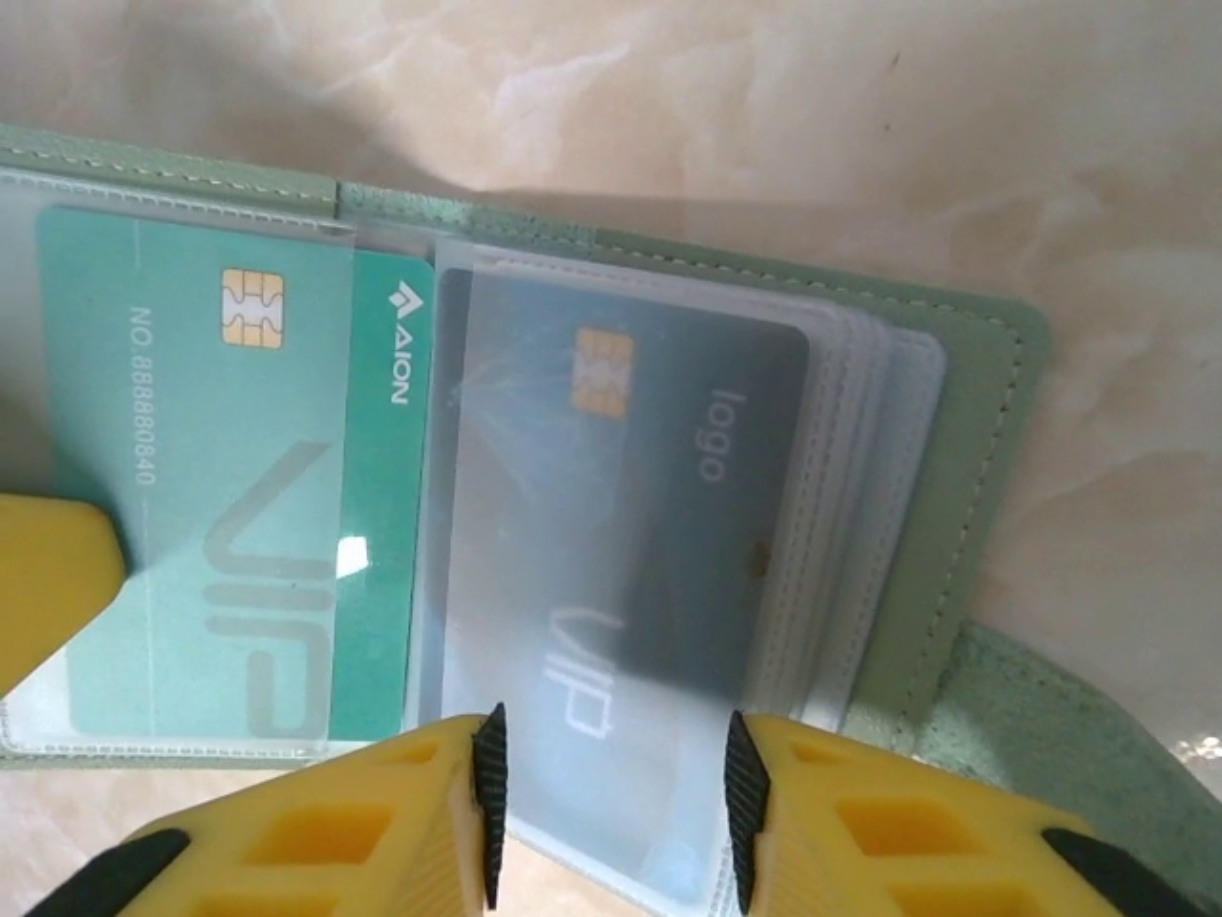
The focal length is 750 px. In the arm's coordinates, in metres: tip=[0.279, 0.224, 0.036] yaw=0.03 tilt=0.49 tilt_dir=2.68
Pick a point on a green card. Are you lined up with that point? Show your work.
Green card: at (193, 497)
Where the gripper would land: (663, 690)
Error right in the picture ≈ -0.072 m
Error up in the picture ≈ 0.025 m
Picture right, in the arm's axes = (cos(yaw), sin(yaw)) = (cos(0.03), sin(0.03)) = (1.000, 0.030)
Picture up, in the arm's axes = (-sin(yaw), cos(yaw)) = (-0.030, 1.000)
Move = error right × picture right + error up × picture up = -0.072 × (1.000, 0.030) + 0.025 × (-0.030, 1.000) = (-0.073, 0.023) m
Target = tip + move = (0.279, 0.224) + (-0.073, 0.023) = (0.206, 0.247) m
Distance to move = √((-0.073)² + 0.023²) = 0.077 m
Lined up (within 0.02 m)? 0.077 ≥ 0.02, so no
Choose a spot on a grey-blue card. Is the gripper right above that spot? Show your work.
Grey-blue card: at (669, 497)
Where the gripper would land: (663, 690)
Error right in the picture ≈ 0.001 m
Error up in the picture ≈ 0.029 m
Picture right, in the arm's axes = (cos(yaw), sin(yaw)) = (cos(0.03), sin(0.03)) = (1.000, 0.030)
Picture up, in the arm's axes = (-sin(yaw), cos(yaw)) = (-0.030, 1.000)
Move = error right × picture right + error up × picture up = 0.001 × (1.000, 0.030) + 0.029 × (-0.030, 1.000) = (0.000, 0.029) m
Target = tip + move = (0.279, 0.224) + (0.000, 0.029) = (0.279, 0.253) m
Distance to move = √(0.000² + 0.029²) = 0.029 m
Lined up (within 0.02 m)? 0.029 ≥ 0.02, so no
